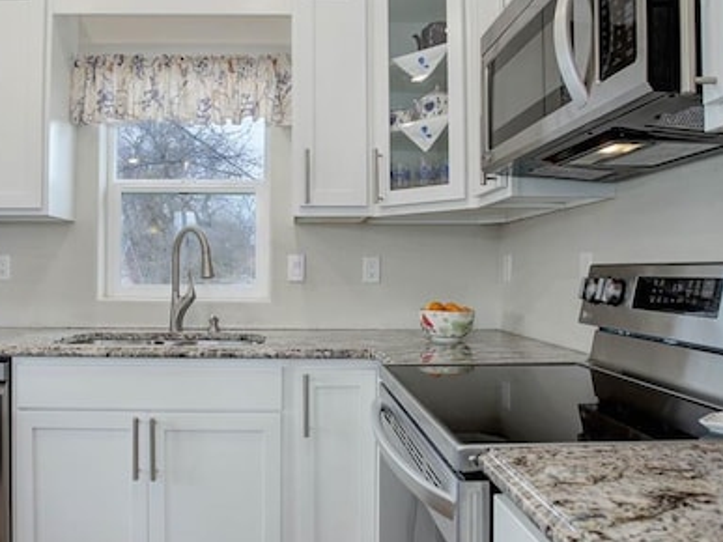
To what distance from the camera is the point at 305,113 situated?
213 cm

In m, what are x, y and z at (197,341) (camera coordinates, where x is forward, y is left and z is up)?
(2.08, 0.62, -0.26)

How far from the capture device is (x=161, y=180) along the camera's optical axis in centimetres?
245

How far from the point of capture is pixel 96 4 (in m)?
2.07

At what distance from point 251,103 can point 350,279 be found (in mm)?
846

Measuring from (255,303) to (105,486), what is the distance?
0.93m

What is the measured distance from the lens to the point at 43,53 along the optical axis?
2049 mm

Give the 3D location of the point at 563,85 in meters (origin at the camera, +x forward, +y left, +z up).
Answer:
(1.15, -0.38, 0.36)

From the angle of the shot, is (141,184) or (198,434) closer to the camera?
(198,434)

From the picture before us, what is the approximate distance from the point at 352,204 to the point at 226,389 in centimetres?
82

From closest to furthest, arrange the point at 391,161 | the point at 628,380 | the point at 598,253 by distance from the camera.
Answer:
the point at 628,380 → the point at 598,253 → the point at 391,161

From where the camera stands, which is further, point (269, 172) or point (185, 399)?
point (269, 172)

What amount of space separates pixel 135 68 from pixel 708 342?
2.20 meters

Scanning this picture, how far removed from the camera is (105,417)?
1784 millimetres

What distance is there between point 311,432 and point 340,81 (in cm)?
127

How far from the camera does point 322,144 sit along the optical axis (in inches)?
84.4

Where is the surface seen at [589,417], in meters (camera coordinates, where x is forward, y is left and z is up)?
(1.07, -0.40, -0.26)

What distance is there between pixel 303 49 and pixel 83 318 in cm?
144

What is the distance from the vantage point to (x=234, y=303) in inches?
94.9

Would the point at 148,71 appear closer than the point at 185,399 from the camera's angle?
No

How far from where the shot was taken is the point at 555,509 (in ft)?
2.07

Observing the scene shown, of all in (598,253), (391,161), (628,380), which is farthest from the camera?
(391,161)

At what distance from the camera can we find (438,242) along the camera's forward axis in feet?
8.22
